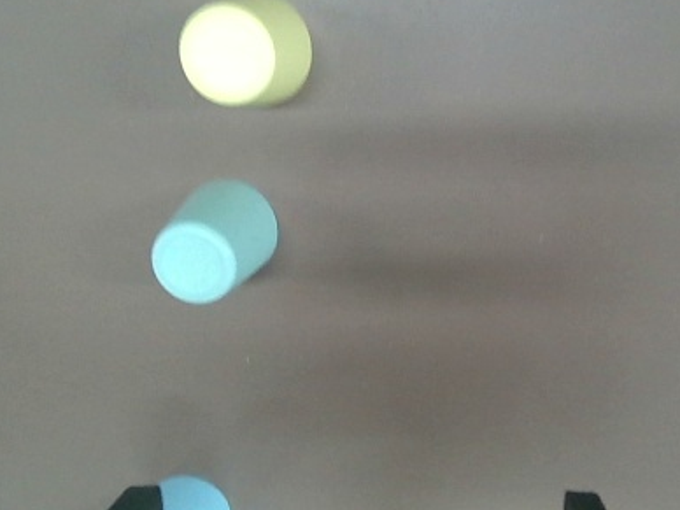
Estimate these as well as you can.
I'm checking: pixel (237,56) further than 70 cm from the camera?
No.
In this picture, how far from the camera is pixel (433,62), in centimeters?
46.8 cm.
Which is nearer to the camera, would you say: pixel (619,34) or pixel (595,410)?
Pixel (619,34).
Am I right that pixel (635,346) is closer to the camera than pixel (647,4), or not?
No.
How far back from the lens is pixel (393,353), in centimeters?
54.6 cm.
